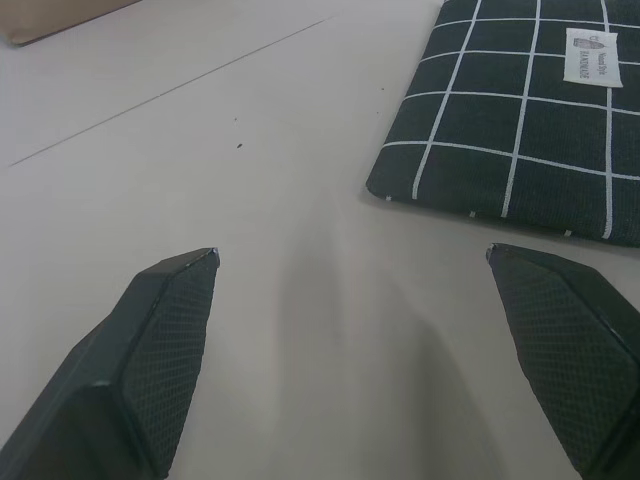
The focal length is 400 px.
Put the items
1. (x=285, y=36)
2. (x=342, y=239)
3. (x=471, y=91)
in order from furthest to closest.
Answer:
(x=285, y=36), (x=471, y=91), (x=342, y=239)

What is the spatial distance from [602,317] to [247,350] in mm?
95

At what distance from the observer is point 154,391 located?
0.065 meters

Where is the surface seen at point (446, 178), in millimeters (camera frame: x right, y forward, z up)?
(50, 155, 24)

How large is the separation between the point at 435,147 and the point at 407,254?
5.1cm

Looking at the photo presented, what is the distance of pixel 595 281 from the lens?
69 mm

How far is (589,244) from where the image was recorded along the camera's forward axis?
14.0 cm

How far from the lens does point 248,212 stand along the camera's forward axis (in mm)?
173

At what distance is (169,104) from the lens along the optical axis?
0.252 m

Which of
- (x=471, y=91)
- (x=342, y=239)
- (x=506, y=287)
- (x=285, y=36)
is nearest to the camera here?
(x=506, y=287)

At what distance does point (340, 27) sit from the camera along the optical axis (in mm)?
303

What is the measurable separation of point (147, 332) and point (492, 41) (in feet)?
0.742

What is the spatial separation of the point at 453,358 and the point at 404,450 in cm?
2.9

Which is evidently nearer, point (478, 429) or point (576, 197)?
point (478, 429)

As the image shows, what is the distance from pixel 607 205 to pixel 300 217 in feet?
0.371

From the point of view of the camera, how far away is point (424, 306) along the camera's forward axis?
0.128m

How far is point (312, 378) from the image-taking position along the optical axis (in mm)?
118

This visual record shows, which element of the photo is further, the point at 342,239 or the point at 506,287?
the point at 342,239

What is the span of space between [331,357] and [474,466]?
0.047 metres

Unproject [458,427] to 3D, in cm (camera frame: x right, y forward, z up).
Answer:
(3.7, 10.4, -5.0)

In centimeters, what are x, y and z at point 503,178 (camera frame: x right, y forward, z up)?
(7.0, 15.0, 2.3)

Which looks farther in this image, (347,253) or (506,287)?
(347,253)

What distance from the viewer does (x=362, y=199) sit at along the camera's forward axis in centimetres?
16.9
